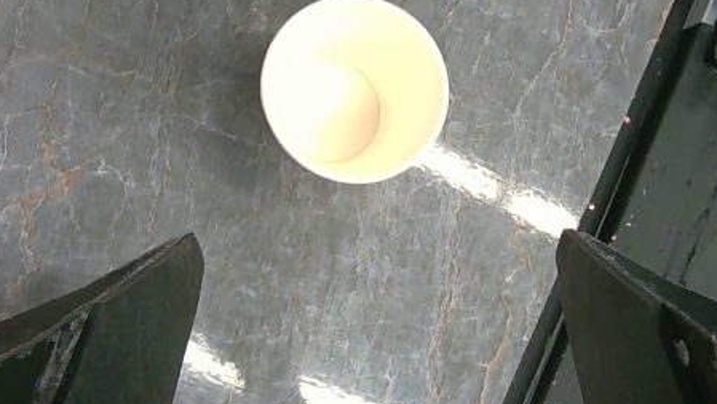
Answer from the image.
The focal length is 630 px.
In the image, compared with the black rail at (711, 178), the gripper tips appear lower.
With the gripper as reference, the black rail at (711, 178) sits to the right.
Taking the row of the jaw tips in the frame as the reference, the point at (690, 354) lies below it.
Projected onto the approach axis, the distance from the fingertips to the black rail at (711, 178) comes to 8in.
